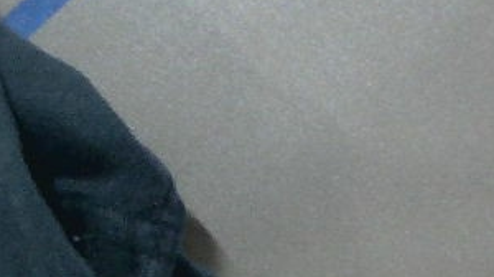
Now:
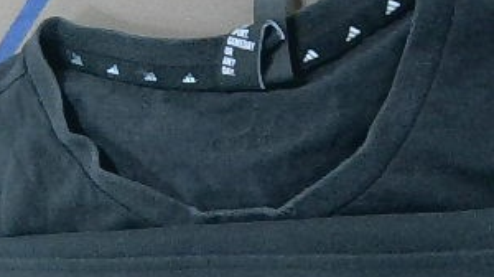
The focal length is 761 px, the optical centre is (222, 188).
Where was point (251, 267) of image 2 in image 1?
out of view
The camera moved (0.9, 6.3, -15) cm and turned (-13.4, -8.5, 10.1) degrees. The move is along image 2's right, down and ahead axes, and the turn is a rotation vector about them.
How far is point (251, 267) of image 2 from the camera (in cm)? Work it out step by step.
Same point in image 1: out of view, so can't triangulate
Estimated depth: about 34.0 cm
